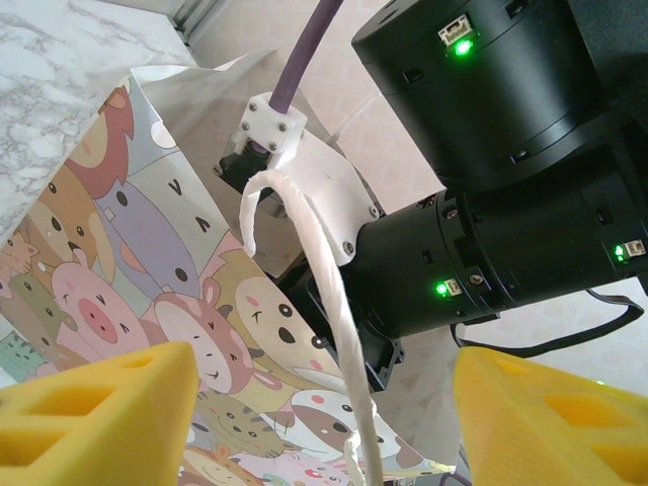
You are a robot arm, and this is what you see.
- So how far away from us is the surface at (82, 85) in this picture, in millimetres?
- About 443 mm
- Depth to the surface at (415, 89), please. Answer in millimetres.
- About 109 mm
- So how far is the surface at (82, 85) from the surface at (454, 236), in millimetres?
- About 469 mm
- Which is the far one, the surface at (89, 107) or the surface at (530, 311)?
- The surface at (530, 311)
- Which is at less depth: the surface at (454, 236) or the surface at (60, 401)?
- The surface at (60, 401)
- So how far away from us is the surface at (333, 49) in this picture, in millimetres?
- About 610 mm
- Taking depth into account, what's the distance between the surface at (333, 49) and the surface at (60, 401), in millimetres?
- About 634 mm
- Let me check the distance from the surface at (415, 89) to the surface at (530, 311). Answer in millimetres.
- About 601 mm
